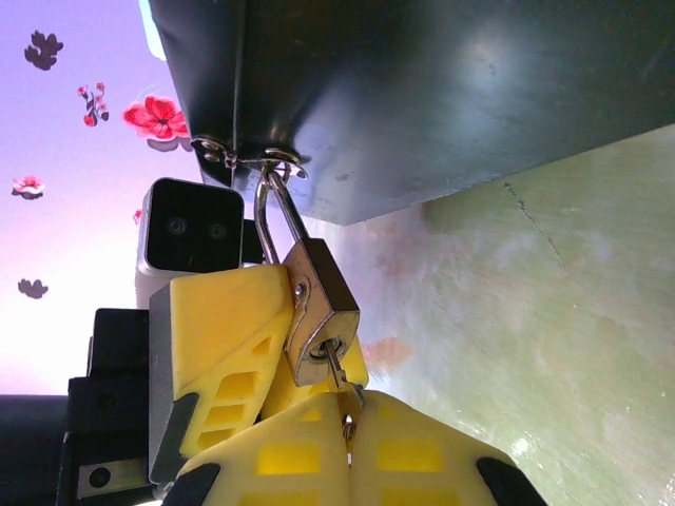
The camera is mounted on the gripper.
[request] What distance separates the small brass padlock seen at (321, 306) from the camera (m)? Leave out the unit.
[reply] 0.092
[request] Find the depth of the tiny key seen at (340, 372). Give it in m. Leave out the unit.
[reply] 0.097
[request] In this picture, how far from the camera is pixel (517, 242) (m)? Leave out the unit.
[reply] 0.146
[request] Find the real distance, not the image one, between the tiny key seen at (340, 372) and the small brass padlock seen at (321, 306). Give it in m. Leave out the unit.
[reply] 0.017
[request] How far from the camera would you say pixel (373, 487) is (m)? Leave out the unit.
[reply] 0.057
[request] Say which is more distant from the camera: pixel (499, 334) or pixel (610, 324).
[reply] pixel (499, 334)
